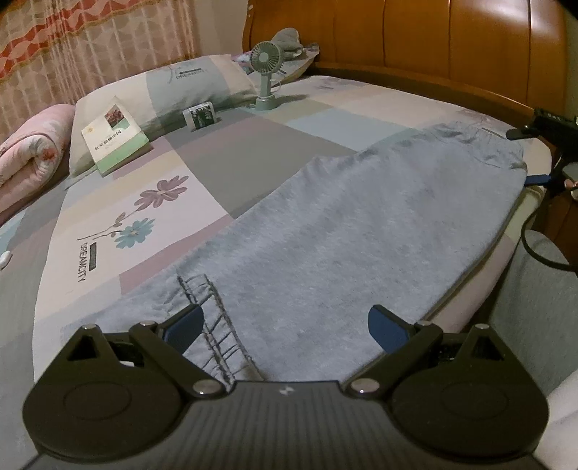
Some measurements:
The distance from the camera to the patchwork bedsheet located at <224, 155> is 506 millimeters.
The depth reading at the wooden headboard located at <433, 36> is 537 millimeters.
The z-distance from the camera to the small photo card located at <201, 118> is 654 millimeters.
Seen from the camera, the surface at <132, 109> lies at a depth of 651 millimeters.
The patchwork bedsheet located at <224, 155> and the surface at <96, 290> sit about 347 millimeters from each other.
